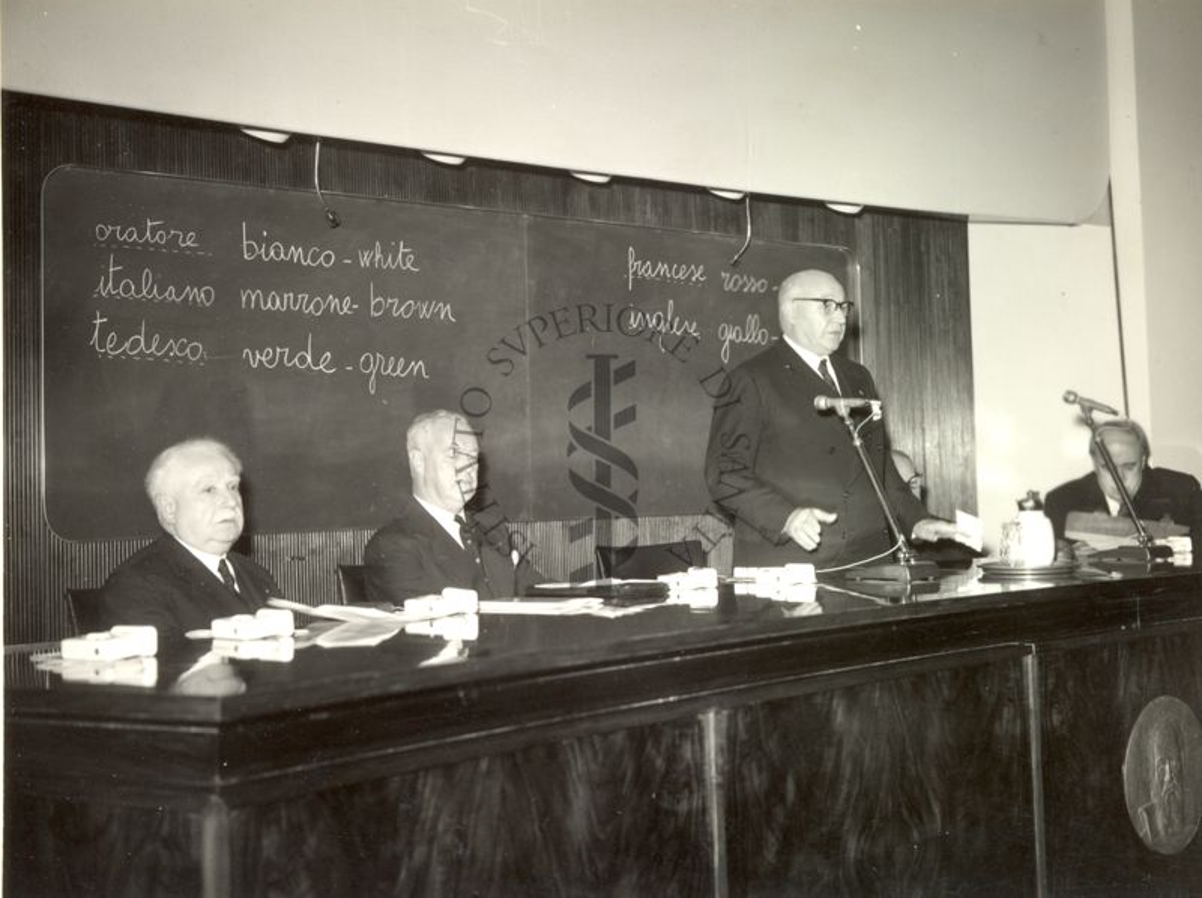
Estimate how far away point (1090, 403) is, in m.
3.193
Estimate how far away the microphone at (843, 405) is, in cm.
279.3
